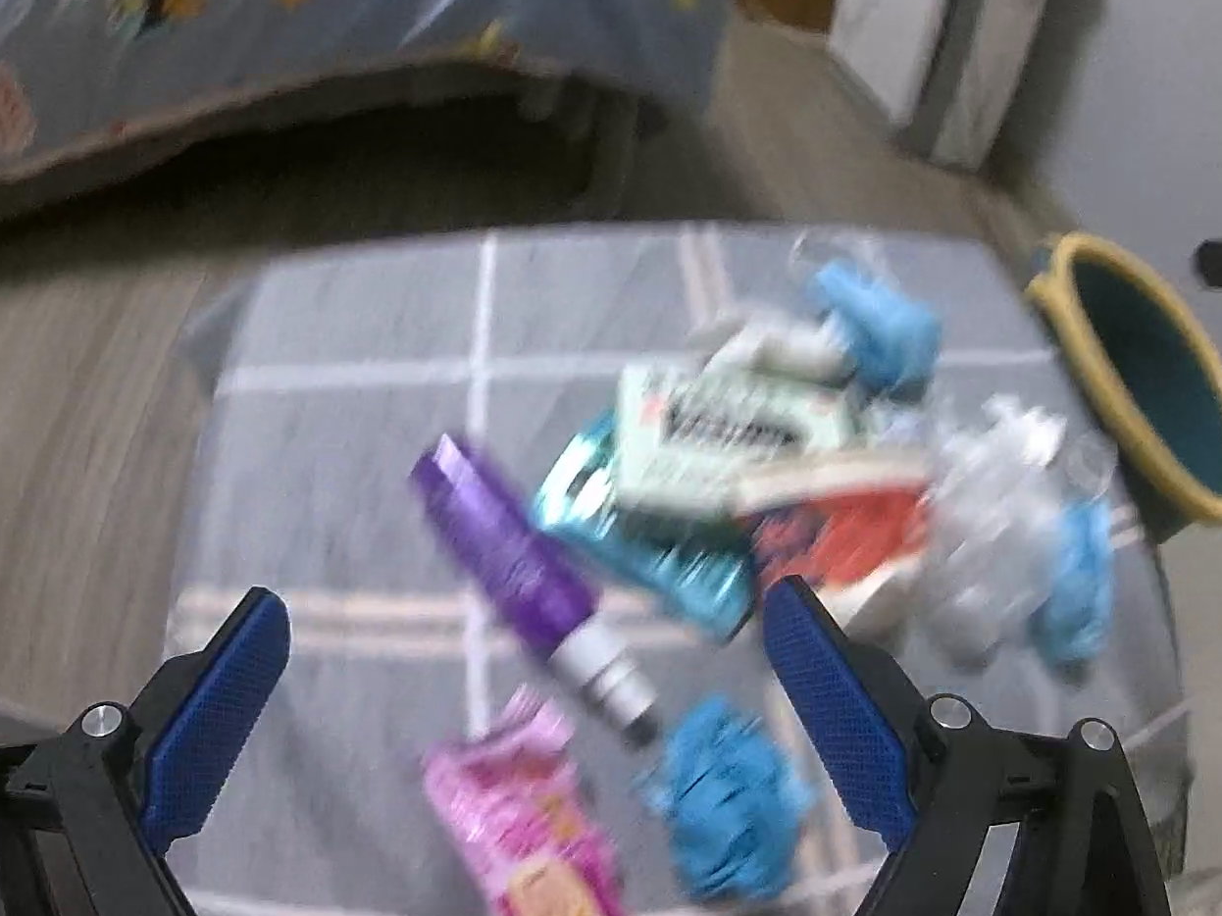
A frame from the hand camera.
the blue glove at pixel [732, 799] to the purple spray bottle at pixel [525, 574] straight line: 4.2 inches.
the purple spray bottle at pixel [525, 574] aperture needed: 1.2 inches.
which nearer the blue glove at pixel [732, 799] vs the purple spray bottle at pixel [525, 574]: The blue glove.
the white appliance at pixel [906, 17] camera depth: 27.6 inches.
